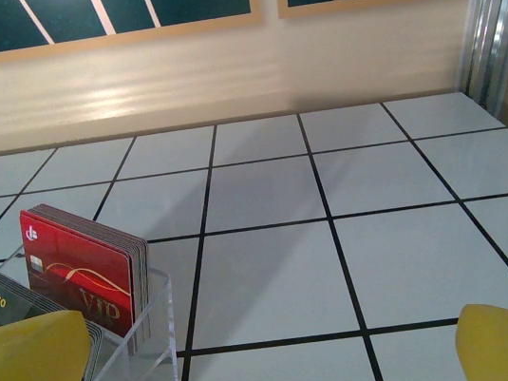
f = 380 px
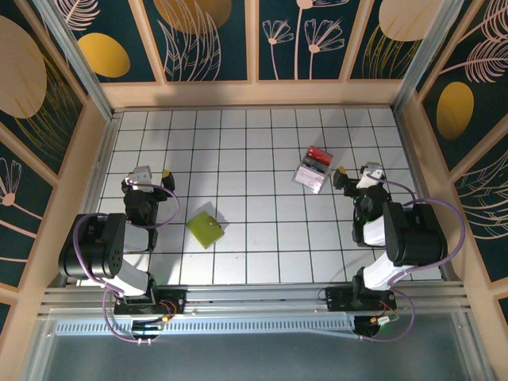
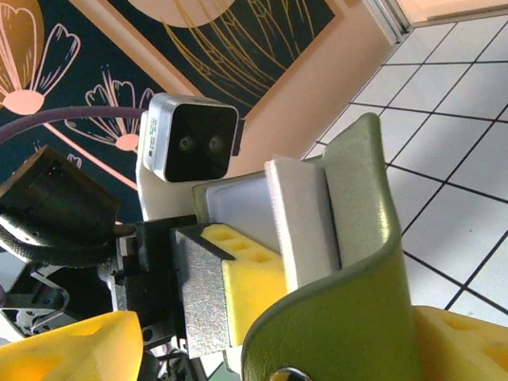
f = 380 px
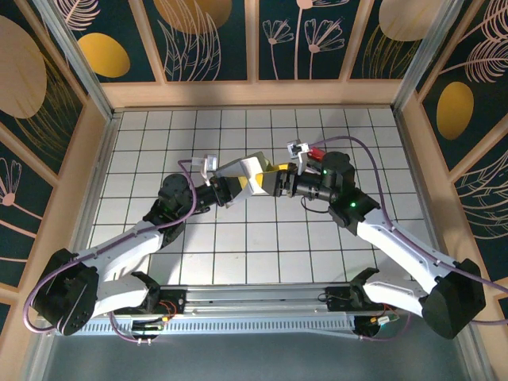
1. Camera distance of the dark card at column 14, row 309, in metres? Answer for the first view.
0.182 meters
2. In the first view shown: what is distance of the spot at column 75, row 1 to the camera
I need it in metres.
0.414 meters
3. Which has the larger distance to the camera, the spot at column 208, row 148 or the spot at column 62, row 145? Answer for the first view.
the spot at column 62, row 145
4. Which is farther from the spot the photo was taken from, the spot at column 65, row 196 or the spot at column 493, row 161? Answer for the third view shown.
the spot at column 493, row 161
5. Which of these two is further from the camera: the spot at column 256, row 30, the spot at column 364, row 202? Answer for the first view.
the spot at column 256, row 30
